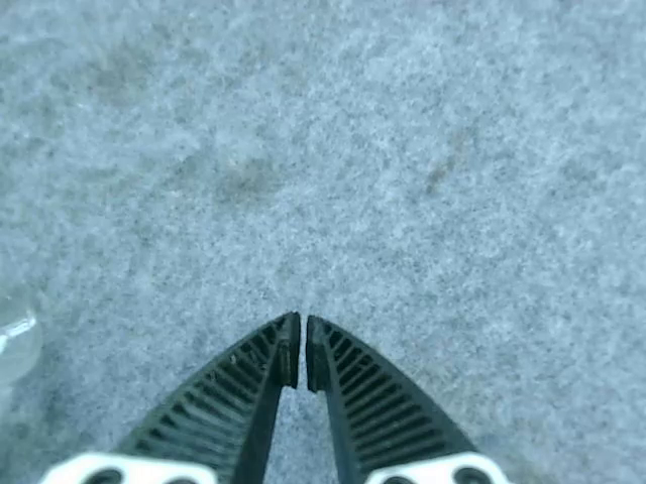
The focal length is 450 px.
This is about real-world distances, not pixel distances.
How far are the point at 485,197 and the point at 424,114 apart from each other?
0.032m

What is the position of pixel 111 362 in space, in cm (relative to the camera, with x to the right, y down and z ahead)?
(-6.8, 3.6, 13.8)

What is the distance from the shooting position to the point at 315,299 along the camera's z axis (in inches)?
5.43

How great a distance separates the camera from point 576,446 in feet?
0.424

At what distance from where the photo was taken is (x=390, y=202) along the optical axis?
0.464 ft

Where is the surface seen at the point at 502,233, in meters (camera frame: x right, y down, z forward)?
(0.051, -0.003, 0.138)

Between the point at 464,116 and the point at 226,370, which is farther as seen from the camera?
the point at 464,116

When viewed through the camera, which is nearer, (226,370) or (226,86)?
(226,370)

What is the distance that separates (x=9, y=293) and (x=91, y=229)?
0.106ft

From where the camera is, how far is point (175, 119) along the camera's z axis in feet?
0.484

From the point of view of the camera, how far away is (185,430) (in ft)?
0.276

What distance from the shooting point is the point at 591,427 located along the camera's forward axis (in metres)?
0.130

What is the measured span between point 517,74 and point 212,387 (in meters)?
0.128

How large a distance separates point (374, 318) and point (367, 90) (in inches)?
2.86

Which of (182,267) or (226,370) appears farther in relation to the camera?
(182,267)

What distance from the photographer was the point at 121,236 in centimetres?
14.3

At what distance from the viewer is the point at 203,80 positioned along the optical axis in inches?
5.86

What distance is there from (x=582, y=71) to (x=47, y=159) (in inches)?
6.83

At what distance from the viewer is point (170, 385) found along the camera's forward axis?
13.7 cm

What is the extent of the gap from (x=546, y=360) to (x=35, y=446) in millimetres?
153

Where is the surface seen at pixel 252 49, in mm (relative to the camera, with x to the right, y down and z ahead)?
(-27, -63, 150)
